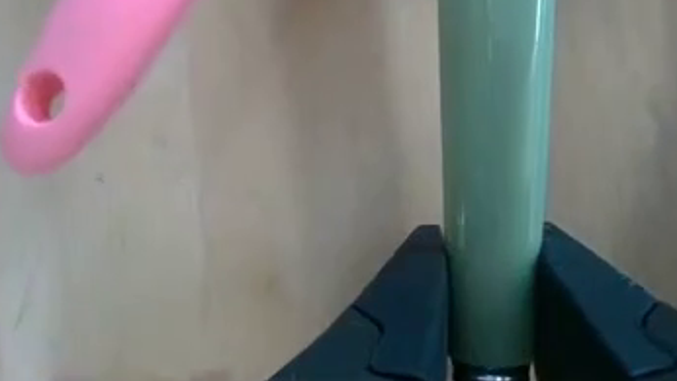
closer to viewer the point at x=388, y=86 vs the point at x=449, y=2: point at x=449, y=2
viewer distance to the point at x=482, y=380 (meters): 0.088
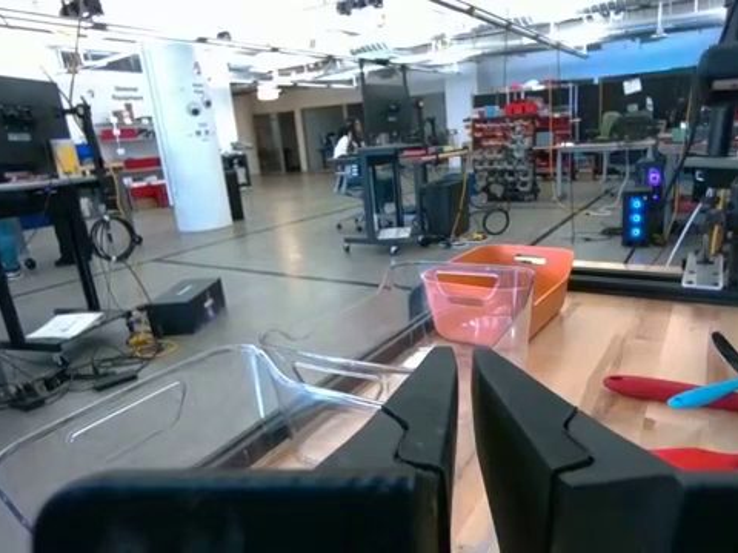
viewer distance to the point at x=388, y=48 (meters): 4.379
